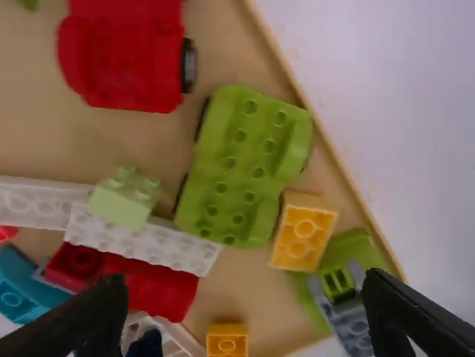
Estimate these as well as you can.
Q: Which is farther away in this picture, the tray or the yellow brick?
A: tray
Q: Estimate the actual length of the yellow brick. In millimetres, please. Digits only.
A: 51
Q: The yellow brick width (millimetres)? Digits only.
A: 33
Q: Distance, the tray located at x=260, y=295 to the yellow brick located at x=303, y=232 (millimetres)? Digits only.
A: 84
Q: How wide does the hand have to open to take the green car (millimetres)? Digits only.
A: 53
Q: Tell me the distance from the camera to the green car. In millimetres, please. Digits only.
A: 160
